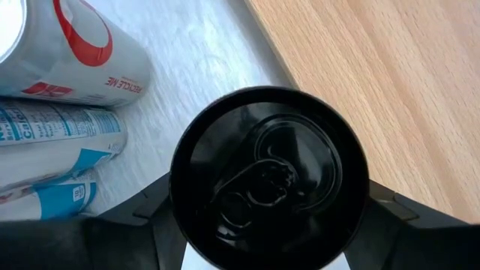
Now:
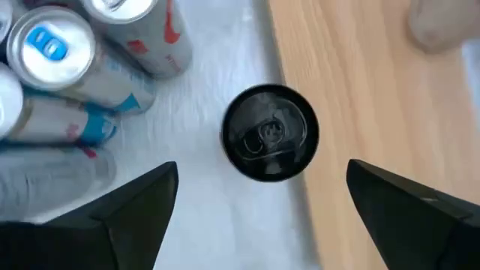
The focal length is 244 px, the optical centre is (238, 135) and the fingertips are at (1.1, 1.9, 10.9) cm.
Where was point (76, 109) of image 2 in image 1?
[16, 198]
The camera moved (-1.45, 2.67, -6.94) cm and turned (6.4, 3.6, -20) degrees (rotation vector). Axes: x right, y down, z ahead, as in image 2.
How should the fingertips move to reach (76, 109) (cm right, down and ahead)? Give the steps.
Same point in image 1: (16, 198)
Lens distortion: small
With the camera's turn undone = (16, 198) rotated by (-6.4, -3.6, 20) degrees = (-32, 142)
Shift in x = -32 − 76 = -108 px
Pixels from centre = -32 − 238 = -270 px
Depth = (focal length × move right − pixels from centre × move ahead) ÷ shift = (244 × (-1.45) − (-270) × (-6.94)) ÷ (-108) = (-353.8 − 1873.8) ÷ (-108) = -2227.6 ÷ (-108) = 20.6 cm
Right of the camera = (x − centre x) × depth ÷ focal length = (76 − 238) × 20.6 ÷ 244 = -13.7 cm
Down from the camera = (y − centre y) × depth ÷ focal length = (109 − 135) × 20.6 ÷ 244 = -2.2 cm
Offset = (right, down, depth) − fingertips = (-13.7, -2.2, 20.6) − (1.1, 1.9, 10.9) = (-14.8, -4.1, 9.7) cm
Between the fingers? no
